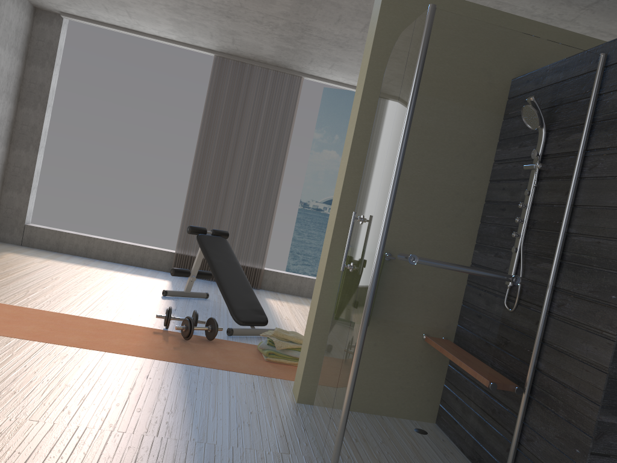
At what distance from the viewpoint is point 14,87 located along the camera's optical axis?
20.0 ft

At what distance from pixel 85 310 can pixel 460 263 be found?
10.0ft

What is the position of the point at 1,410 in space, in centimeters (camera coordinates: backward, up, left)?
(-233, -78, 134)

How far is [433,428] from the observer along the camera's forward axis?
2.37 metres

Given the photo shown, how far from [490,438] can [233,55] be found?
537 cm

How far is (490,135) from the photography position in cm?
231

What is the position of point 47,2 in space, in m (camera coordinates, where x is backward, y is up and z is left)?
(-5.89, 2.52, 2.88)

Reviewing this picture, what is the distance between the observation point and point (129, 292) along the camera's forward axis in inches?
201

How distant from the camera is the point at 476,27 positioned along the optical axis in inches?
89.4

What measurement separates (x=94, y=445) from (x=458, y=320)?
1.62 meters

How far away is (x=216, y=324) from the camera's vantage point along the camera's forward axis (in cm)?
398

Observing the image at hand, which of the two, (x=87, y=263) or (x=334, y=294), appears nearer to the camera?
(x=334, y=294)

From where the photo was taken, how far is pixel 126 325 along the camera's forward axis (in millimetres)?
3982

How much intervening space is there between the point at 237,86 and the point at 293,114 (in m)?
0.76

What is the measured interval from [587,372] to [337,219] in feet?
4.91

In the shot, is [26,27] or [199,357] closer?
[199,357]

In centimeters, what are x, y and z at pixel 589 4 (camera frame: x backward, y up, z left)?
(-339, 144, -178)

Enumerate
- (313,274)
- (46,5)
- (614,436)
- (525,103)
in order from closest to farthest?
1. (614,436)
2. (525,103)
3. (46,5)
4. (313,274)

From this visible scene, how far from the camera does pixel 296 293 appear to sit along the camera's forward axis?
693cm

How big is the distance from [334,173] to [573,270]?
35.2 meters

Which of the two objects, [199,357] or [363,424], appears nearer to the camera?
[363,424]

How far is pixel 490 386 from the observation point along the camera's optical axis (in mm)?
2403

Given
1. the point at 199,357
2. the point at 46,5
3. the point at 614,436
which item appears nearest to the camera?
the point at 614,436
